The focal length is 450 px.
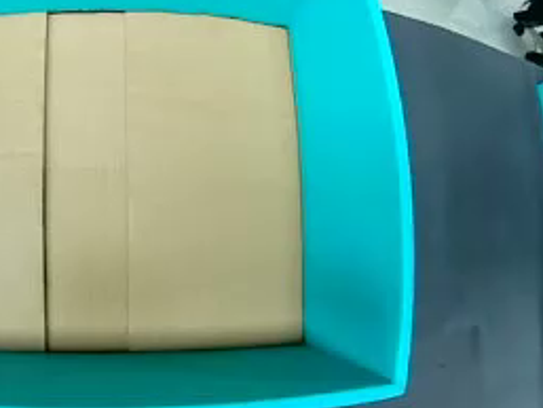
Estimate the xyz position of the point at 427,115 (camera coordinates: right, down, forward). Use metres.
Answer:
(0.172, -0.093, 0.451)

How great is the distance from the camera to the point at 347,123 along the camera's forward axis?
31.2 centimetres

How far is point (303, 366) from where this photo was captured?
28.8 centimetres

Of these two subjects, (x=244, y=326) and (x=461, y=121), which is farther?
(x=461, y=121)

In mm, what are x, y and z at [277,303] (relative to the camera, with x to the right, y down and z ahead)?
(7, 80, 362)

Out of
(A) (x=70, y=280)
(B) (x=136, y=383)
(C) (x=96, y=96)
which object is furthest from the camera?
(C) (x=96, y=96)

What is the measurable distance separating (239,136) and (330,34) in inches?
4.46

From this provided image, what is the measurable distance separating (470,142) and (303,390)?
0.359 meters

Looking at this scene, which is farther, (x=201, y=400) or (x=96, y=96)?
(x=96, y=96)

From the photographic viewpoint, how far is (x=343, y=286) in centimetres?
31.4

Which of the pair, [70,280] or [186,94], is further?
[186,94]

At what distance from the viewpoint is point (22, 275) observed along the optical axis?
289mm

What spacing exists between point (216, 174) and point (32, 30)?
194 mm

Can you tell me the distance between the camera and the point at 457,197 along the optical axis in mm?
454

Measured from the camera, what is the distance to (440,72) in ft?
1.538

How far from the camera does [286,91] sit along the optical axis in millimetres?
390

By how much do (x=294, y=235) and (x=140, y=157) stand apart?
14.1 centimetres

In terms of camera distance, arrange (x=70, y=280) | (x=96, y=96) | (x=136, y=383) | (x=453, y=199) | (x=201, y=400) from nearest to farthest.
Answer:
(x=201, y=400) → (x=136, y=383) → (x=70, y=280) → (x=96, y=96) → (x=453, y=199)

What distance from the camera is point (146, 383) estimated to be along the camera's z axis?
0.773 feet

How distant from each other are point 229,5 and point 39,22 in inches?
6.34

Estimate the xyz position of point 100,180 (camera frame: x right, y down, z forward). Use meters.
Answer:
(-0.129, -0.019, 0.321)

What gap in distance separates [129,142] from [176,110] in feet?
0.153

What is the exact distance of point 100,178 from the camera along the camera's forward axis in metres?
0.321
